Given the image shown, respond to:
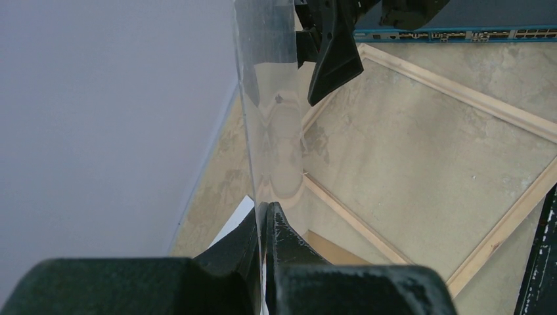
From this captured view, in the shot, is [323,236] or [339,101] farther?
[339,101]

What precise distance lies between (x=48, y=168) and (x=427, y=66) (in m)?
0.769

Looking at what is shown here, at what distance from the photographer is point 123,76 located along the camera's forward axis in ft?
1.906

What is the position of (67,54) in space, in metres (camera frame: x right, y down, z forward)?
(-0.384, -0.190, 0.498)

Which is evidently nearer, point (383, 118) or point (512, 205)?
point (512, 205)

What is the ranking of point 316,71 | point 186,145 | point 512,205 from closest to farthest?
point 316,71, point 512,205, point 186,145

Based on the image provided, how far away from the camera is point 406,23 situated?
0.389m

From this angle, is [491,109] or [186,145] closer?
[491,109]

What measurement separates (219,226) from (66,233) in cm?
31.7

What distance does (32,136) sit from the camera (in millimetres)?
489

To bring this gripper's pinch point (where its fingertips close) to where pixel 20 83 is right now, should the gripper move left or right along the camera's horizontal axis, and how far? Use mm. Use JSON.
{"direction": "left", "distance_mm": 425}

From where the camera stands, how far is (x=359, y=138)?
0.606 m

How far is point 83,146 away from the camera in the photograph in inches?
21.87

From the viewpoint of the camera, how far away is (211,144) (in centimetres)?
80.3

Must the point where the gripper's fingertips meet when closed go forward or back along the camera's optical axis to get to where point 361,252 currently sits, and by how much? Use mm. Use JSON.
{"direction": "forward", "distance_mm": 389}

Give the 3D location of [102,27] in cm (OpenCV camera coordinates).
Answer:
(-34.2, -25.2, 52.8)

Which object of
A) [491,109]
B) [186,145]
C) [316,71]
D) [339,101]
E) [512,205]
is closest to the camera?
[316,71]

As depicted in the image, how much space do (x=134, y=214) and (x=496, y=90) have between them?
813mm

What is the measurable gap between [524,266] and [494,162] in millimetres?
167

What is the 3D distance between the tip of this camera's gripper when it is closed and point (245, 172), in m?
0.576

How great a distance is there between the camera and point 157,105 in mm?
656

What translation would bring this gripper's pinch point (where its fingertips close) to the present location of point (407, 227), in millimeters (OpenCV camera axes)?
(236, 98, 365)

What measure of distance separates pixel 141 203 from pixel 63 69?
1.090 feet

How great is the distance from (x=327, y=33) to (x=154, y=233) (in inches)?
26.17

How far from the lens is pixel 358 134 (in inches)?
23.99

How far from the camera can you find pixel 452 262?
46.7 centimetres

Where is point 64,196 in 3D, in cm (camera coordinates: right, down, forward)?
(-43.2, 7.2, 55.2)
